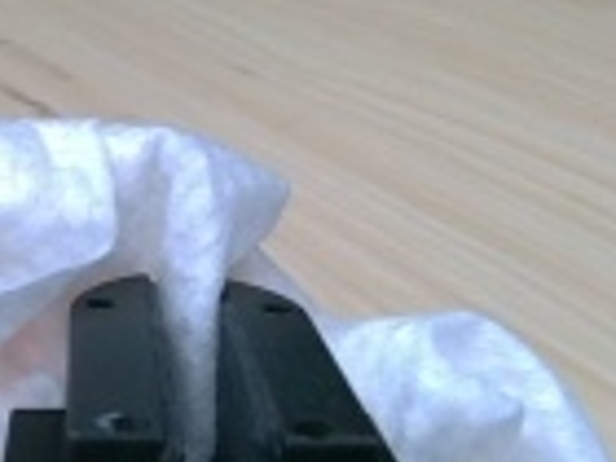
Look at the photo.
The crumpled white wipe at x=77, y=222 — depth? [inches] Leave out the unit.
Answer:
4
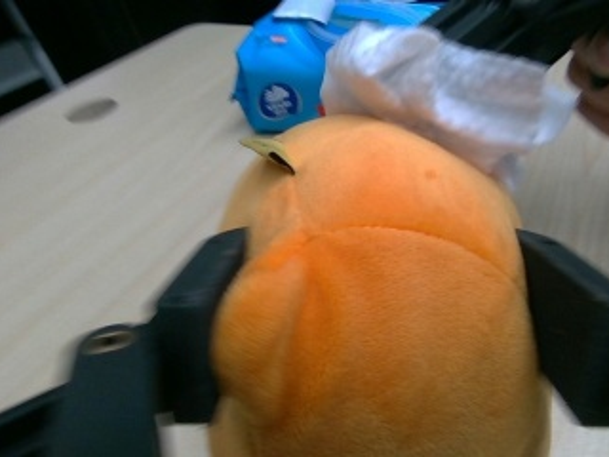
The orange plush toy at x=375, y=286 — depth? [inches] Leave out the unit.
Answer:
3
